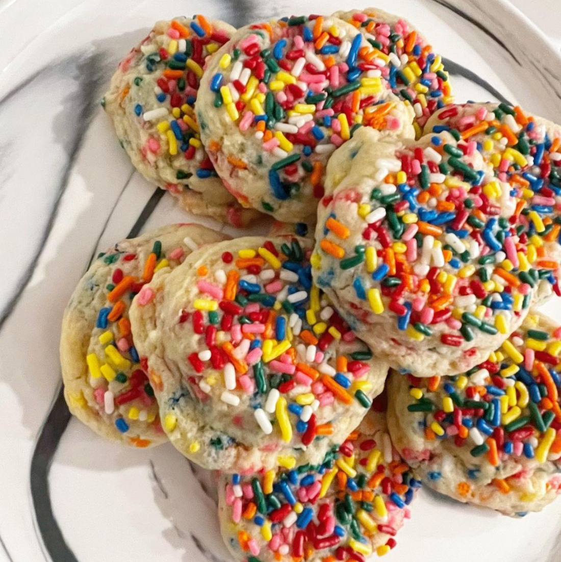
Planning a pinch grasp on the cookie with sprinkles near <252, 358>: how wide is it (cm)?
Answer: 6.1 cm
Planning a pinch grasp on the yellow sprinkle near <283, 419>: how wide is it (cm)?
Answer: 0.3 cm
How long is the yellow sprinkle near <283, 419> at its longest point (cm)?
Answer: 1.2 cm
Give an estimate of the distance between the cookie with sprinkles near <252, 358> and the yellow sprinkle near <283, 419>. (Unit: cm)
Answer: 1.8 cm
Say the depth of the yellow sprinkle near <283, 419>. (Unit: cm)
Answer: 21.8 cm
